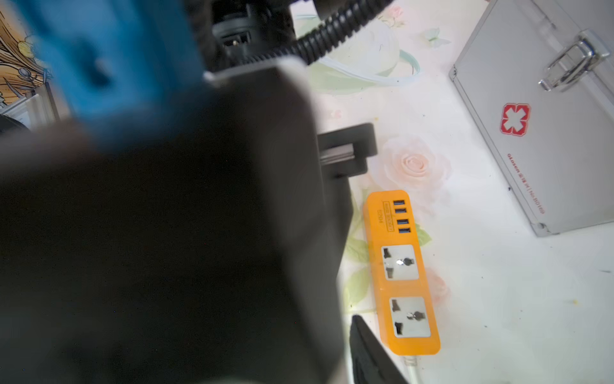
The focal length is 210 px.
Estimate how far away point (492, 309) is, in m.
0.234
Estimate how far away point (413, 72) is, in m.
0.346
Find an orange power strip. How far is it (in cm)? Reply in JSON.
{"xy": [406, 315], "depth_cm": 21.3}
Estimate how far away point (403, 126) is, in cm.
31.6
